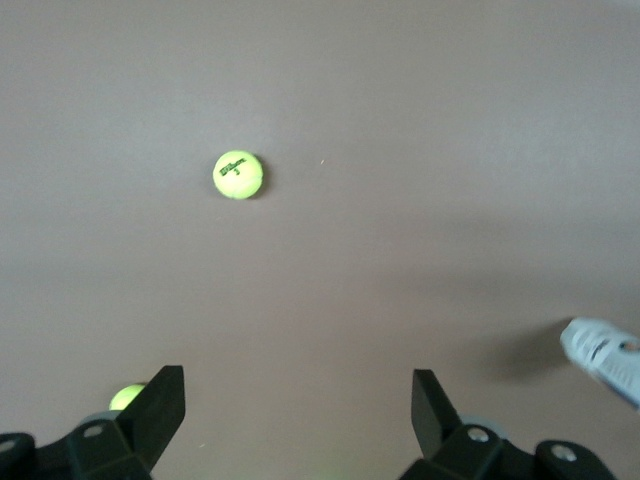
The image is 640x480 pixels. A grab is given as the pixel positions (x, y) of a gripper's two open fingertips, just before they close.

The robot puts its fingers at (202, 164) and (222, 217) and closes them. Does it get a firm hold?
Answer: No

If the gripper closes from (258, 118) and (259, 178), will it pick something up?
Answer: No

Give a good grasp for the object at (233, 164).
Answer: [[239, 145], [241, 204]]

